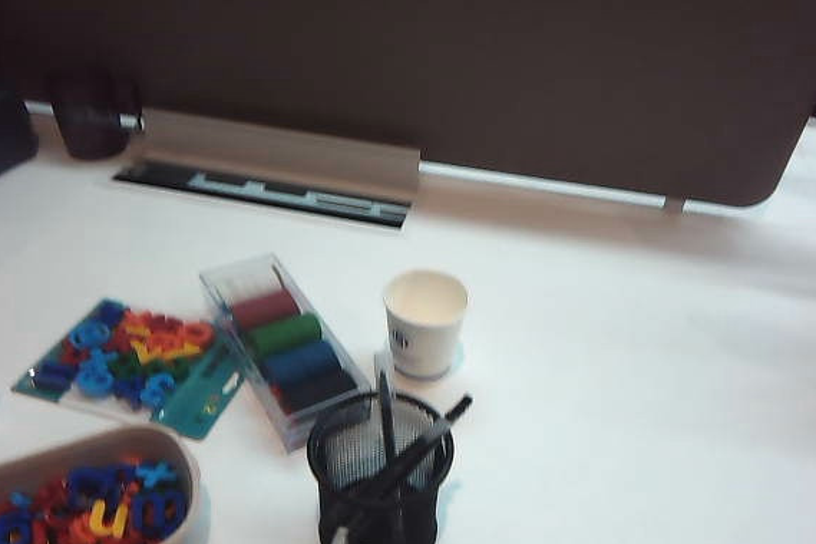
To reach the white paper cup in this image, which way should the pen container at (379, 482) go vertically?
up
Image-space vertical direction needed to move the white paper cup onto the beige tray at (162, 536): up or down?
down
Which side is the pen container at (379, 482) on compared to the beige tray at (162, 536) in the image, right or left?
right
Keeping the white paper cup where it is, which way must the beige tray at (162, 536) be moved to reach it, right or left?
right
